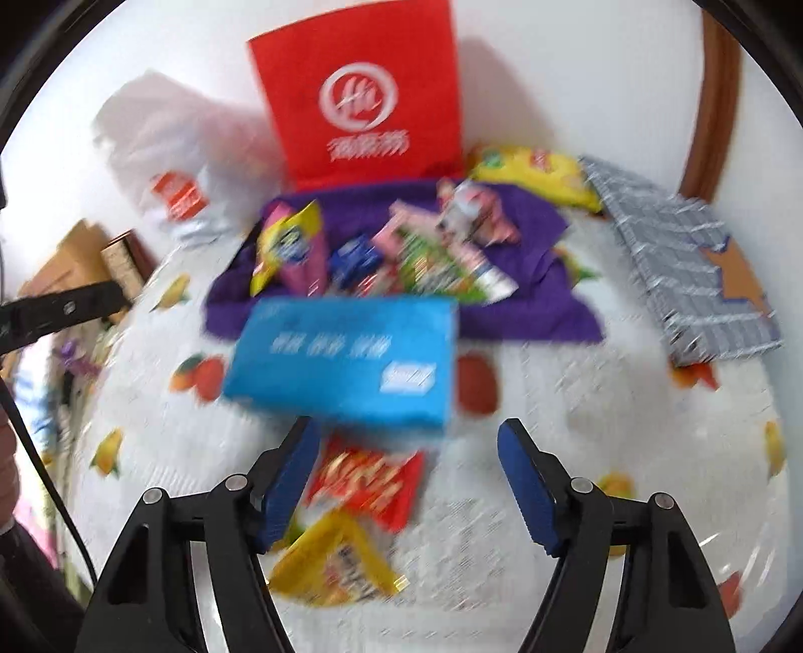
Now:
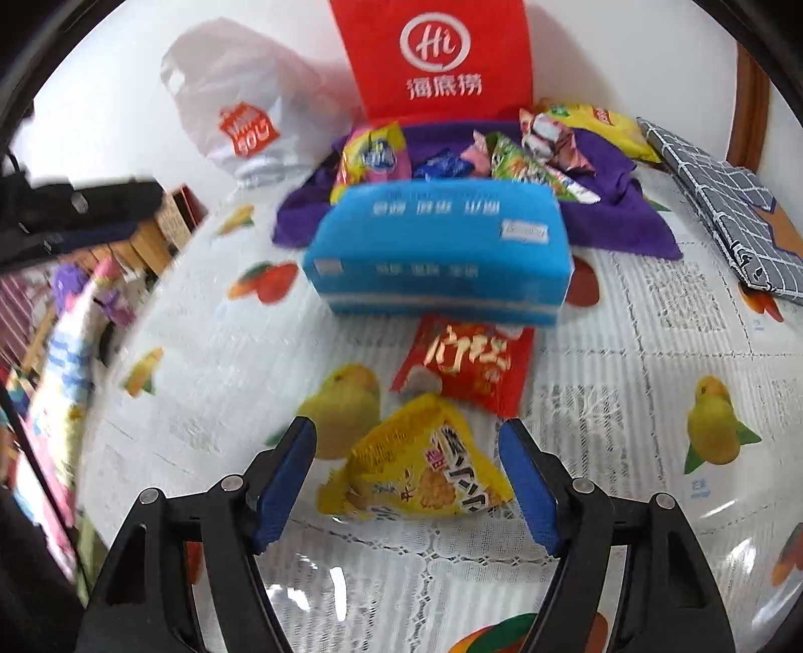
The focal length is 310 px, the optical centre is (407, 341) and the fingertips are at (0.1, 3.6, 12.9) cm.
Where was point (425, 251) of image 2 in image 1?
[316, 399]
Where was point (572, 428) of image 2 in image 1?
[455, 537]
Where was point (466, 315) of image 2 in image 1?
[364, 441]
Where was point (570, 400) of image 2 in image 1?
[456, 512]
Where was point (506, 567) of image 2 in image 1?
[403, 635]
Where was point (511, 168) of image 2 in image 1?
[417, 268]
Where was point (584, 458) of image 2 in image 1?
[464, 561]
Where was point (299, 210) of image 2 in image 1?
[221, 308]
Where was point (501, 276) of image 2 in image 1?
[382, 423]
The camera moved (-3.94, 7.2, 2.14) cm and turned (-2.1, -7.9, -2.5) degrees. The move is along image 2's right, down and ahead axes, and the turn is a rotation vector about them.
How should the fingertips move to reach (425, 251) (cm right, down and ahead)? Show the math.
Match in image 1: (316, 399)
Lens distortion: small
With the camera's turn undone = (316, 399) rotated by (2.1, 7.9, 2.5) degrees = (359, 383)
Disparity in y = 383 - 251 = 132 px
Pixels from centre = 383 - 341 = 42 px
Depth = (focal length * move down - pixels from centre * move ahead) / disparity = (310 * 7.2 - 42 * 2.14) / 132 = (2232 - 89.88) / 132 = 2142.12 / 132 = 16.2 cm
Right of the camera: about 1.0 cm
Down from the camera: about -4.9 cm
From the fingertips = (right, down, depth) - fingertips = (1.0, -4.9, 16.2) - (0.1, 3.6, 12.9) = (0.9, -8.5, 3.3) cm
Would closing now pinch that exact spot? no
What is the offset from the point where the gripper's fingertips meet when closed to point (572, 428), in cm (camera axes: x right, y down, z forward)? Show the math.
Match in image 1: (455, 537)
Lens distortion: too large to triangulate
Estimated depth: about 14.4 cm
Right of the camera: about 8.8 cm
Down from the camera: about 4.6 cm
From the fingertips = (right, down, depth) - fingertips = (8.8, 4.6, 14.4) - (0.1, 3.6, 12.9) = (8.7, 1.0, 1.5) cm
Would closing now pinch that exact spot? no
